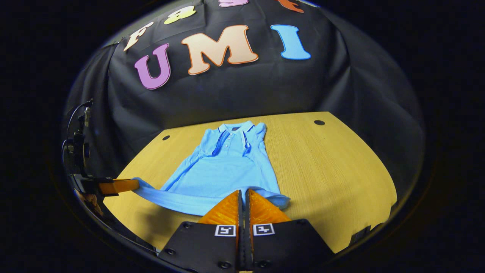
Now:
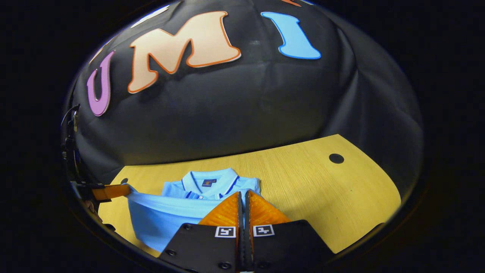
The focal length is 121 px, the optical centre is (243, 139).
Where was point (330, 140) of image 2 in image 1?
[319, 113]
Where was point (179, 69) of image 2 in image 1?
[223, 64]
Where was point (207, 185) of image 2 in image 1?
[234, 130]
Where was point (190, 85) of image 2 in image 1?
[229, 74]
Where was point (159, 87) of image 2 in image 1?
[209, 72]
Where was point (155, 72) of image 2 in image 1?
[208, 64]
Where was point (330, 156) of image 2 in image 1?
[315, 121]
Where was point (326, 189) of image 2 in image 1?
[305, 133]
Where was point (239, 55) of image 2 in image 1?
[257, 58]
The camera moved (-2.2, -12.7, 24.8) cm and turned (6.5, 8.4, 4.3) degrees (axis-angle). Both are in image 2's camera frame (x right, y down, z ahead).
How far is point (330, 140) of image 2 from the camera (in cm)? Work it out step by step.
Match in image 1: (319, 113)
Lens distortion: too large to triangulate
Depth by eye ~ 38.8 cm
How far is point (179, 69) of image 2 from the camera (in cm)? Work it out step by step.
Match in image 1: (223, 64)
Lens distortion: too large to triangulate
Depth by eye ~ 23.9 cm
